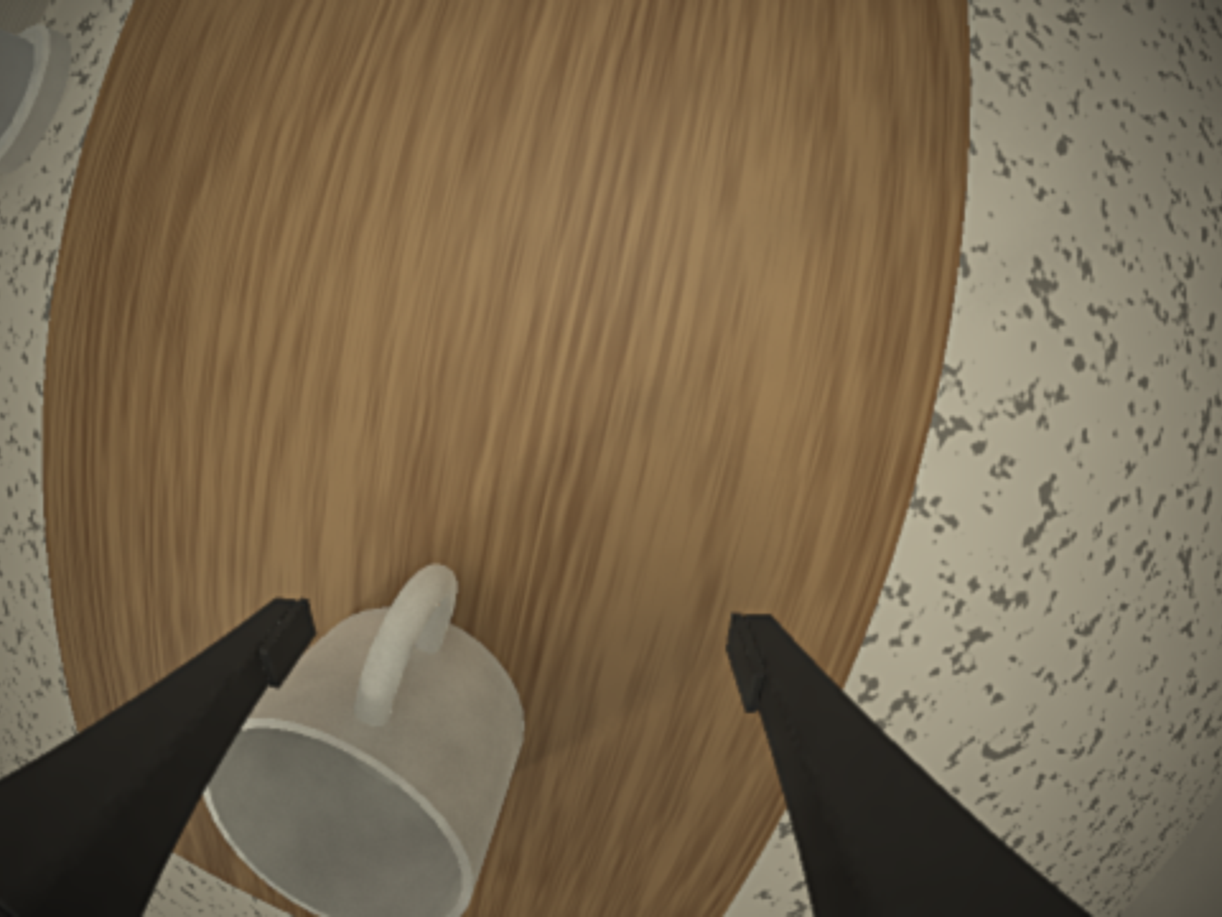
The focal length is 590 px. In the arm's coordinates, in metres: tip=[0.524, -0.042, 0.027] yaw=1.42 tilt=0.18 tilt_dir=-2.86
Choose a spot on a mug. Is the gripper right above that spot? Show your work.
Mug: at (423, 745)
Going straight down, the gripper lands at: (566, 516)
Error right in the image ≈ -0.030 m
Error up in the image ≈ -0.048 m
Image right, in the arm's axes = (cos(yaw), sin(yaw)) = (cos(1.42), sin(1.42)) = (0.150, 0.989)
Image up, in the arm's axes = (-sin(yaw), cos(yaw)) = (-0.989, 0.150)
Move = error right × image right + error up × image up = -0.030 × (0.150, 0.989) + (-0.048) × (-0.989, 0.150) = (0.043, -0.037) m
New position = tip + move = (0.524, -0.042) + (0.043, -0.037) = (0.567, -0.079) m
Distance to move = √(0.043² + (-0.037)²) = 0.057 m
Lined up (within 0.02 m)? 0.057 ≥ 0.02, so no
